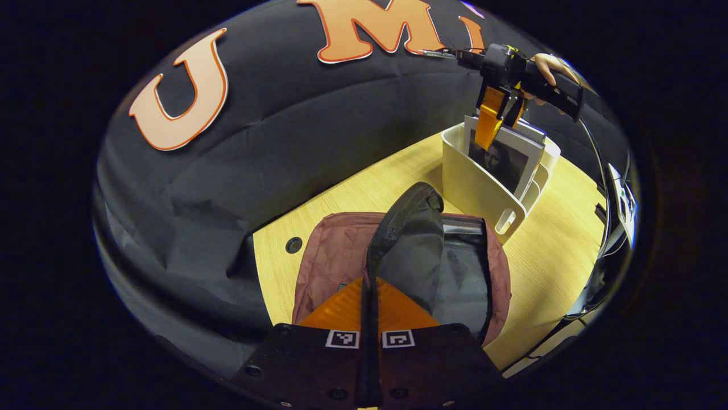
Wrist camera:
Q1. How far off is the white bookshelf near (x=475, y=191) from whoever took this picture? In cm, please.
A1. 32.6 centimetres.

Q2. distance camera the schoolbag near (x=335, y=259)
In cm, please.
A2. 32.1 centimetres.

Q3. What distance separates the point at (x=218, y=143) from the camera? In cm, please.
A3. 27.2 centimetres.

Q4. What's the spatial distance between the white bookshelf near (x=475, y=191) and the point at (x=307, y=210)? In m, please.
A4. 0.470 metres.

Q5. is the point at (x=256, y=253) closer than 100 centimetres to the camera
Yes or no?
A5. Yes.

